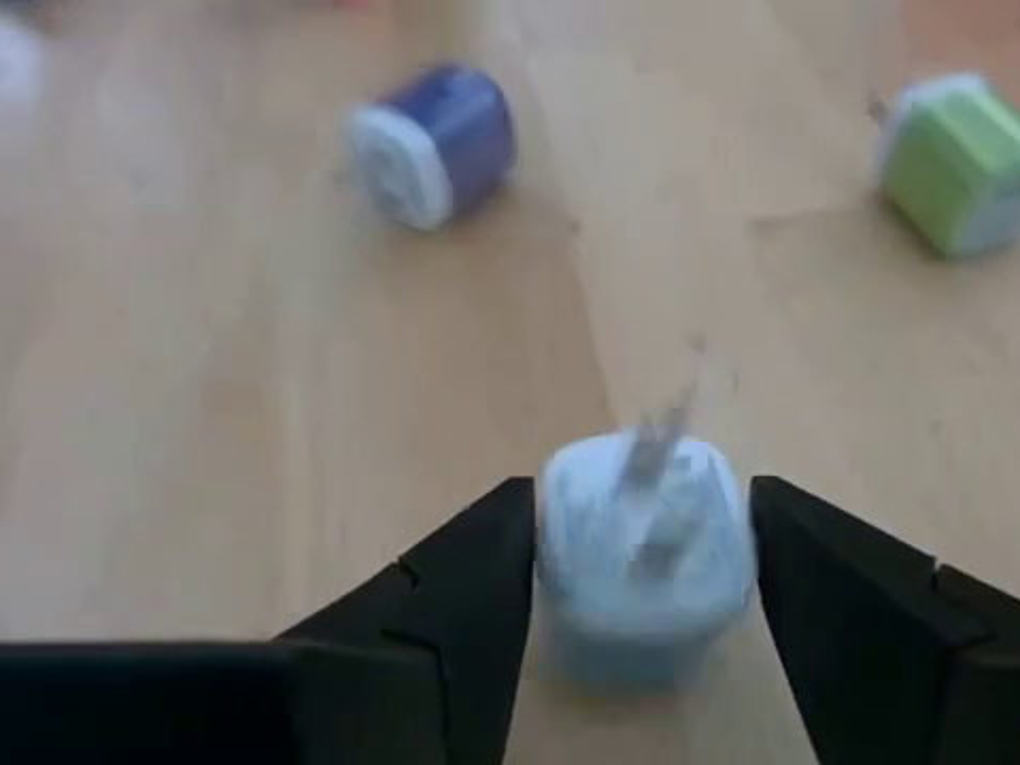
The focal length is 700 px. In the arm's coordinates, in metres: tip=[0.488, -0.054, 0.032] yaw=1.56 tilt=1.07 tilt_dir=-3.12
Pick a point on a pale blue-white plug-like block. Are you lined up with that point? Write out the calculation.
Pale blue-white plug-like block: at (642, 549)
Spot straight below the gripper: (641, 507)
Offset right in the image ≈ -0.001 m
Offset up in the image ≈ -0.012 m
Image right, in the arm's axes = (cos(yaw), sin(yaw)) = (cos(1.56), sin(1.56)) = (0.011, 1.000)
Image up, in the arm's axes = (-sin(yaw), cos(yaw)) = (-1.000, 0.011)
Move = offset right * image right + offset up * image up = -0.001 * (0.011, 1.000) + (-0.012) * (-1.000, 0.011) = (0.012, -0.001) m
Goal = tip + move = (0.488, -0.054) + (0.012, -0.001) = (0.500, -0.055) m
Length of the move = sqrt(0.012^2 + (-0.001)^2) = 0.012 m
Lined up (within 0.02 m)? 0.012 < 0.02, so yes
